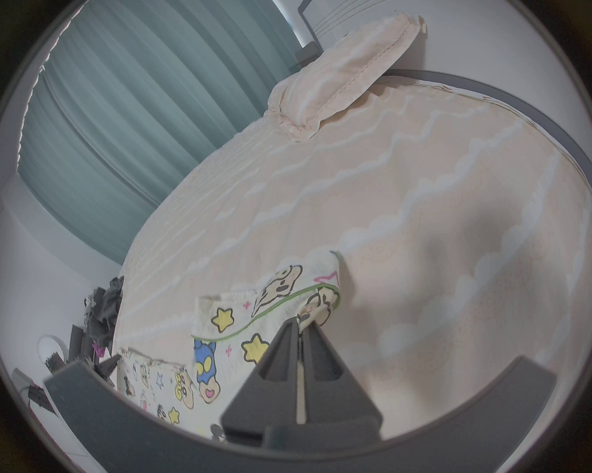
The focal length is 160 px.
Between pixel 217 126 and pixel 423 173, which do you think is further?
pixel 217 126

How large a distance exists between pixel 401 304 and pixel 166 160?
61.69 inches

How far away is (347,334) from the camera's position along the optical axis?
8.5 cm

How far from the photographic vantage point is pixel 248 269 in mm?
155

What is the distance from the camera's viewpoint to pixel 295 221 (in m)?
0.158

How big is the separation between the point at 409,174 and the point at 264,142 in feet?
1.194

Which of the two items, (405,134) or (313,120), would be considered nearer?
(405,134)

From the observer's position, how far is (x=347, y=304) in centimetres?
9.6

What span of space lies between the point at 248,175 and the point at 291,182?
5.26 inches

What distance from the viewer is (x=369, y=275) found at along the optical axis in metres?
0.100

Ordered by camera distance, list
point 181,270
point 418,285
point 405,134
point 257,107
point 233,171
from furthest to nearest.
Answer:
point 257,107 → point 233,171 → point 181,270 → point 405,134 → point 418,285

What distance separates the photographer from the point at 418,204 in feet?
0.343

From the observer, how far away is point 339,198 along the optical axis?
0.487 ft

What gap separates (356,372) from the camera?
0.233ft

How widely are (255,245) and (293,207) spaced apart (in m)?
0.058

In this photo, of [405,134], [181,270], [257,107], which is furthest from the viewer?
[257,107]

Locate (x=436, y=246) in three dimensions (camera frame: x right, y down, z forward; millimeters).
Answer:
(93, 6, 84)

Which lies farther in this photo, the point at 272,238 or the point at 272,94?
the point at 272,94

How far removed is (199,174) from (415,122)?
80.8 cm

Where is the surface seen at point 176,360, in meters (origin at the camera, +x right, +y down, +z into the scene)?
(-0.148, 0.154, 0.136)

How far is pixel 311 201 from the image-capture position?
16.3cm

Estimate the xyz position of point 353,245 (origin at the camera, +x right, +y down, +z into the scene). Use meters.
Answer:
(0.044, 0.007, 0.117)

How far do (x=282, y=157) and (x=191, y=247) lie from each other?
22.8 centimetres
